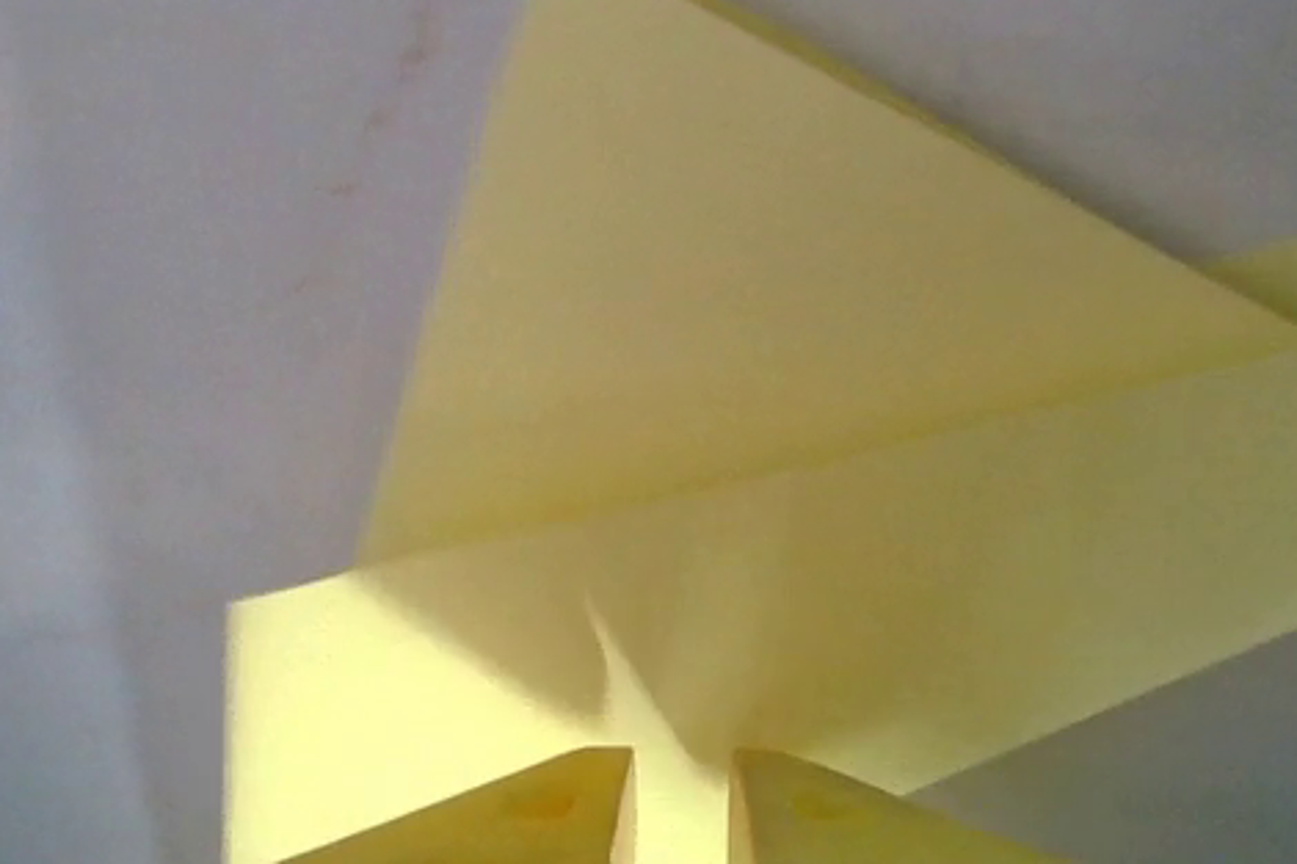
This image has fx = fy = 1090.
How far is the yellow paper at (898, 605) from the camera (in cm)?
9.6
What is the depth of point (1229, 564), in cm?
7.7
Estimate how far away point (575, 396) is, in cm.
10.5
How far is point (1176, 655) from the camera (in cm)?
8.1
